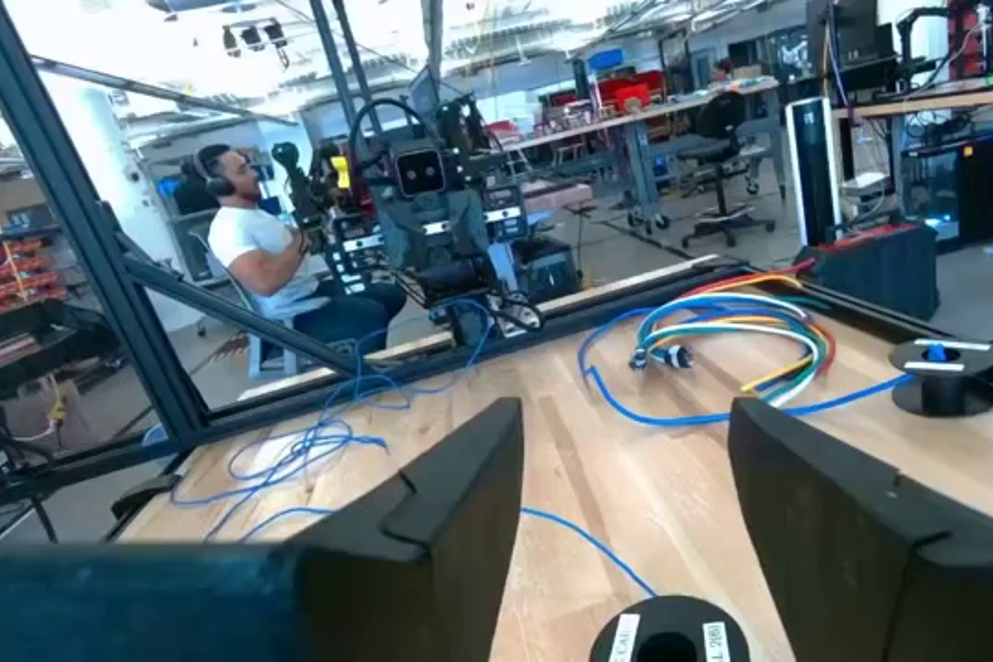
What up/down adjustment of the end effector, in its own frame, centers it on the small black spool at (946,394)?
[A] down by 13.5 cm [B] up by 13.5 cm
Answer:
A
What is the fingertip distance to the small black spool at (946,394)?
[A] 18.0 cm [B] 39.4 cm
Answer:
B
